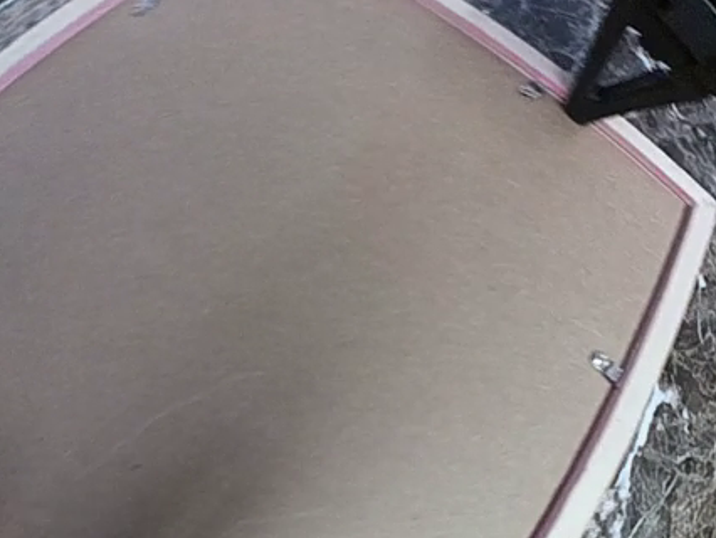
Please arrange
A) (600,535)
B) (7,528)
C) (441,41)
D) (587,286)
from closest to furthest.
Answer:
1. (7,528)
2. (600,535)
3. (587,286)
4. (441,41)

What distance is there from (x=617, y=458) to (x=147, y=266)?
216 millimetres

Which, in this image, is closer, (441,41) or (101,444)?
(101,444)

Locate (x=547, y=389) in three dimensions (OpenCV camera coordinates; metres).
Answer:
(0.078, 0.049, 0.224)

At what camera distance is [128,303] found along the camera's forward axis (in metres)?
0.21

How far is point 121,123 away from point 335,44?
4.35 inches

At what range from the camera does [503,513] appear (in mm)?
202

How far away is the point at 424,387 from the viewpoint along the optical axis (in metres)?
0.22

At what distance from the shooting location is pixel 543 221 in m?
0.26

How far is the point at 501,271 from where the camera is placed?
0.24 meters

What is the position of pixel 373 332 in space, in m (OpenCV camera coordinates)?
(0.006, 0.024, 0.223)

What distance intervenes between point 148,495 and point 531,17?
1.114 feet

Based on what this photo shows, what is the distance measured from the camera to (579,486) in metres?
0.22

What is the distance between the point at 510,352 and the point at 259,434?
0.344 ft

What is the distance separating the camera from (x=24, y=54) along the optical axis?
9.25 inches

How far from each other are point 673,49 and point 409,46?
132 mm

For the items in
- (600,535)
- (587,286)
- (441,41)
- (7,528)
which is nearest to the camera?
(7,528)

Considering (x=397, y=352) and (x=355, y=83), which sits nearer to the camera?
(x=397, y=352)

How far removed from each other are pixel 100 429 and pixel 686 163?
0.35m

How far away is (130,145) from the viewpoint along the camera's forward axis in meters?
0.23

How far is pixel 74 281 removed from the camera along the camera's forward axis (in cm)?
21.0

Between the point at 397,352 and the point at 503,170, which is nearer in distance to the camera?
the point at 397,352

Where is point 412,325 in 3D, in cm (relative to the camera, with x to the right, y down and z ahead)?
(2.2, 2.2, 22.7)
